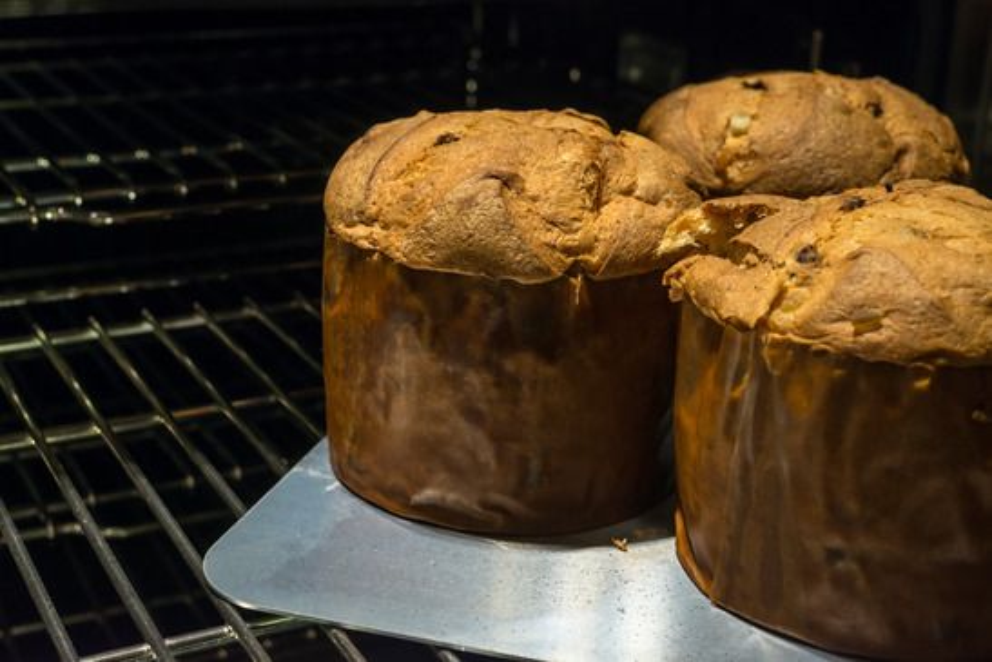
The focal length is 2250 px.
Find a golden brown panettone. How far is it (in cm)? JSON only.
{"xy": [499, 318], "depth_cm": 99.6}
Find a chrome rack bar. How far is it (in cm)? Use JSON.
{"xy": [149, 496], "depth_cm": 108.5}
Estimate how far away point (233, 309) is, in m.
1.408
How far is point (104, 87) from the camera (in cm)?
143.3
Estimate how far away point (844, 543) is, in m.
0.931
